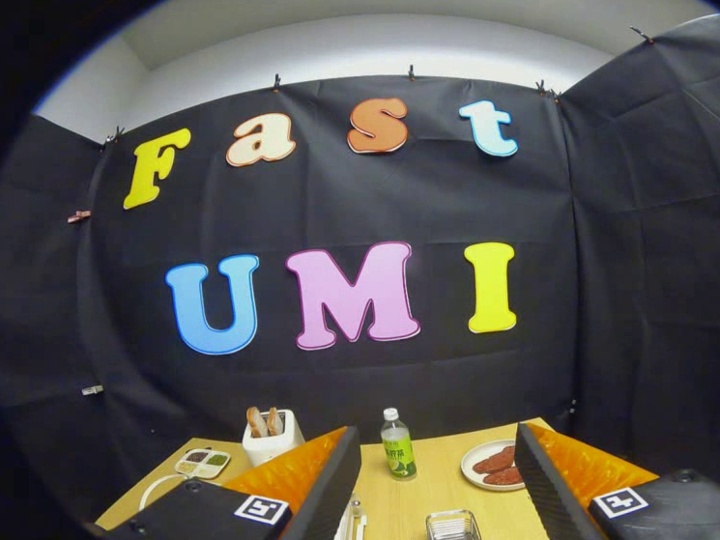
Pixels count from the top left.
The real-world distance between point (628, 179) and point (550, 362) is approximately 73.8 cm.
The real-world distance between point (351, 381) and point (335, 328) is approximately 17.3 cm.
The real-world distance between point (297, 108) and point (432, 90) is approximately 48.3 cm.
